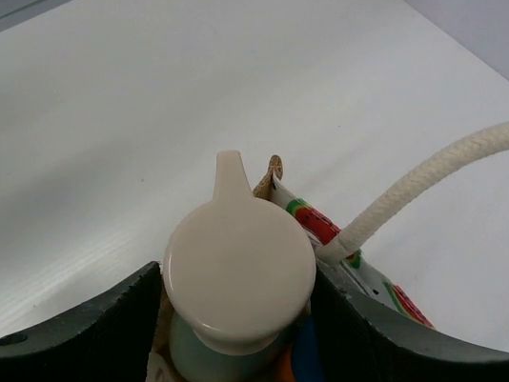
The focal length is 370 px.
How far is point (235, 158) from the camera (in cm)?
13.5
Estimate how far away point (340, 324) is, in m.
0.106
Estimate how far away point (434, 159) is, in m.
0.133
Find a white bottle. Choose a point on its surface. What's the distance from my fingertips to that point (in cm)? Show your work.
Where the fingertips would meet: pixel (233, 271), depth ≈ 14.9 cm
White bottle: pixel (239, 264), depth ≈ 11.5 cm
Forward = object depth − fingertip depth = 11.5 − 14.9 = -3.4 cm
Right of the fingertips ≈ 0.3 cm
Down from the fingertips ≈ -0.7 cm
Straight-line distance = √(forward² + right² + down²) = √((-3.4)² + 0.3² + (-0.7)²) = 3.5 cm
